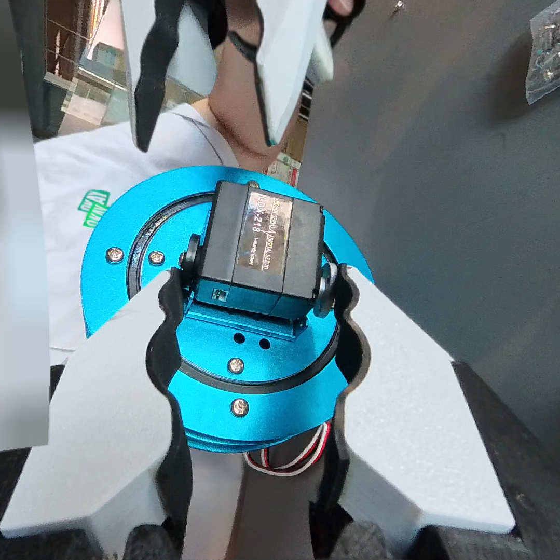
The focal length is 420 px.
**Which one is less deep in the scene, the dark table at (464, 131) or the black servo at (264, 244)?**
black servo

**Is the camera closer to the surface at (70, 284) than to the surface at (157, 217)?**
No.

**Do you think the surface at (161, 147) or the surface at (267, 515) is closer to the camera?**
surface at (267, 515)

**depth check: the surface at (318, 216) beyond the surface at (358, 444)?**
Yes.

